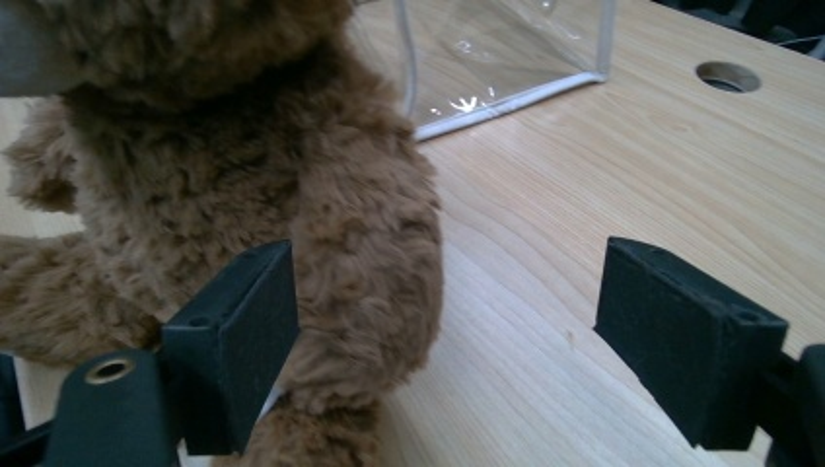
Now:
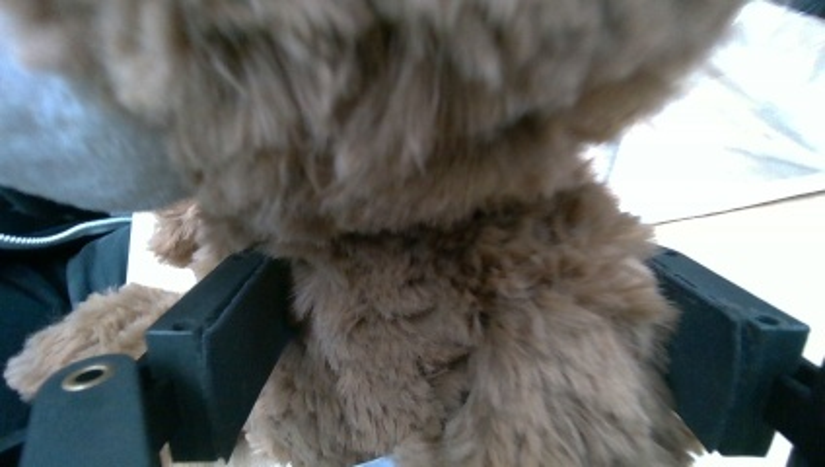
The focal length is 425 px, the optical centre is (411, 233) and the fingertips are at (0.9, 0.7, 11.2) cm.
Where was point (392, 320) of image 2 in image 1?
[239, 164]
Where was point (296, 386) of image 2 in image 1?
[184, 236]
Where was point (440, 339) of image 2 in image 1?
[275, 171]
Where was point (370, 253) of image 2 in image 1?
[214, 118]
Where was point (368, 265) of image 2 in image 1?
[215, 127]
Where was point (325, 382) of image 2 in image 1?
[206, 226]
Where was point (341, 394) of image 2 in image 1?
[219, 231]
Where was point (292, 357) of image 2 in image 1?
[174, 211]
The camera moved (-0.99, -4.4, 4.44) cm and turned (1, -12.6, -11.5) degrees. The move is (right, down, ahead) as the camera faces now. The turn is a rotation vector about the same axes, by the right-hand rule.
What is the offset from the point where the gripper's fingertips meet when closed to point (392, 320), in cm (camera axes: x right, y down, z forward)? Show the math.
In image 1: (239, 164)
Lens distortion: small
Corrected for the turn = (239, 164) rotated by (-1, 12.6, 11.5) degrees = (355, 153)
Shift in y = 153 − 320 = -167 px
Pixels from centre = 153 − 233 = -80 px
Depth = (focal length × move down − pixels from centre × move ahead) ÷ shift = (425 × (-4.4) − (-80) × 4.44) ÷ (-167) = (-1870 − (-355.2)) ÷ (-167) = -1514.8 ÷ (-167) = 9.1 cm
Right of the camera = (x − centre x) × depth ÷ focal length = (392 − 411) × 9.1 ÷ 425 = -0.4 cm
Down from the camera = (y − centre y) × depth ÷ focal length = (320 − 233) × 9.1 ÷ 425 = 1.9 cm
Offset = (right, down, depth) − fingertips = (-0.4, 1.9, 9.1) − (0.9, 0.7, 11.2) = (-1.3, 1.2, -2.1) cm
Between the fingers? yes
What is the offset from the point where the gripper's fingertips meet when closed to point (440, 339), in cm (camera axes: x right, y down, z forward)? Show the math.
In image 1: (275, 171)
Lens distortion: small
Corrected for the turn = (275, 171) rotated by (-1, 12.6, 11.5) degrees = (386, 165)
Shift in y = 165 − 339 = -174 px
Pixels from centre = 165 − 233 = -68 px
Depth = (focal length × move down − pixels from centre × move ahead) ÷ shift = (425 × (-4.4) − (-68) × 4.44) ÷ (-174) = (-1870 − (-301.92)) ÷ (-174) = -1568.08 ÷ (-174) = 9.0 cm
Right of the camera = (x − centre x) × depth ÷ focal length = (440 − 411) × 9.0 ÷ 425 = 0.6 cm
Down from the camera = (y − centre y) × depth ÷ focal length = (339 − 233) × 9.0 ÷ 425 = 2.2 cm
Offset = (right, down, depth) − fingertips = (0.6, 2.2, 9.0) − (0.9, 0.7, 11.2) = (-0.3, 1.5, -2.2) cm
Between the fingers? maybe
